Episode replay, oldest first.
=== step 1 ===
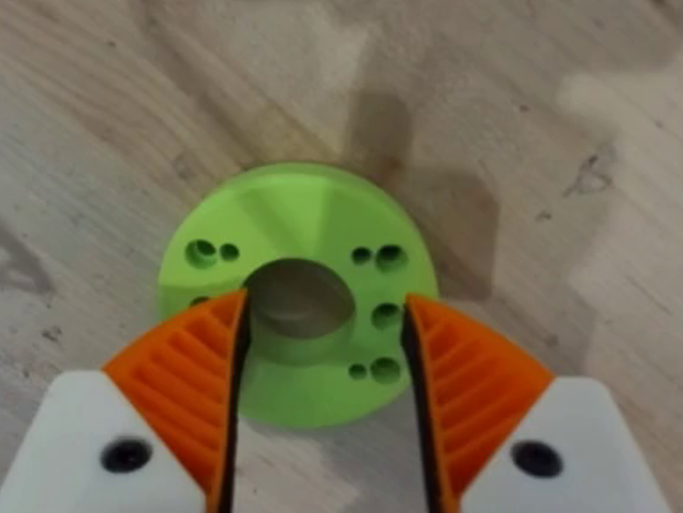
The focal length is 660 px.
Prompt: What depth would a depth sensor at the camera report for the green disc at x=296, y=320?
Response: 8.8 in

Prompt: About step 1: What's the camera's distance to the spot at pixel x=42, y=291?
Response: 8.9 in

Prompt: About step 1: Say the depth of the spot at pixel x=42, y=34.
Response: 7.7 in

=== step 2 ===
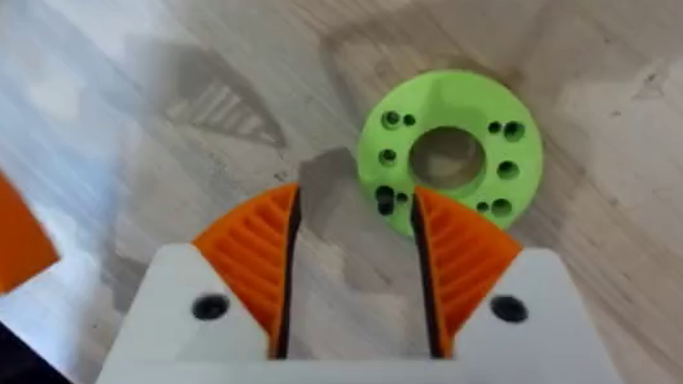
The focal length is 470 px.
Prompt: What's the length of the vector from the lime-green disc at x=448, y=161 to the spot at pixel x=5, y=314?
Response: 13.1 in

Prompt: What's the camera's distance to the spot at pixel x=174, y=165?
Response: 11.1 in

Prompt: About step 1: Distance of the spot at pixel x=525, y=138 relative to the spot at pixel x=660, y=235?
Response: 2.1 in

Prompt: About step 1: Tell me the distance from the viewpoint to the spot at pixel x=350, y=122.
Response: 7.9 in

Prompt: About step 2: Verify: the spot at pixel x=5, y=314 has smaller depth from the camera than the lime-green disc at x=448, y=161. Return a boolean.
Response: false

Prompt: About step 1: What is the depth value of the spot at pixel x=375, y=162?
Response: 8.1 in

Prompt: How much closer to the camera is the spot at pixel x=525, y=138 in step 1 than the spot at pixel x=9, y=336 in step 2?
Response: 6.1 in

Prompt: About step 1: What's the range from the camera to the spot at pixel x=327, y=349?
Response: 8.7 in

